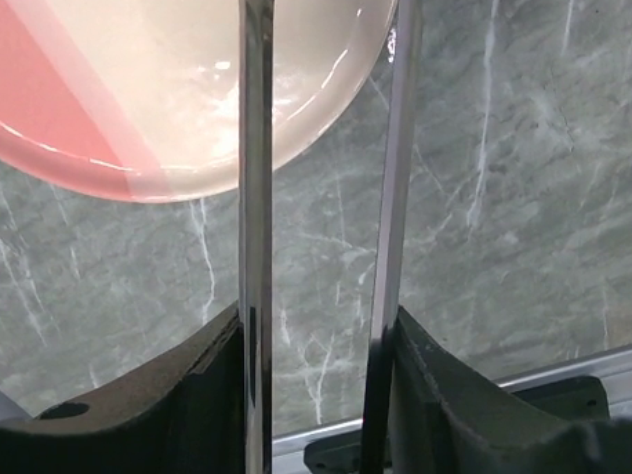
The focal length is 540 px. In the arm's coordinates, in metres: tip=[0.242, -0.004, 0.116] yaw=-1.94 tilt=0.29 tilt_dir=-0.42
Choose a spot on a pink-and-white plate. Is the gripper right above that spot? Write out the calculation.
Pink-and-white plate: pixel (69, 44)
Where the gripper would land: (327, 148)
Offset right in the picture ≈ -0.098 m
Offset up in the picture ≈ 0.048 m
Picture right, in the arm's axes = (cos(yaw), sin(yaw)) = (cos(-1.94), sin(-1.94)) = (-0.361, -0.933)
Picture up, in the arm's axes = (-sin(yaw), cos(yaw)) = (0.933, -0.361)
Move = offset right × picture right + offset up × picture up = -0.098 × (-0.361, -0.933) + 0.048 × (0.933, -0.361) = (0.080, 0.074) m
New position = tip + move = (0.242, -0.004) + (0.080, 0.074) = (0.322, 0.070) m
Distance to move = √(0.080² + 0.074²) = 0.109 m
Lined up (within 0.02 m)? 0.109 ≥ 0.02, so no
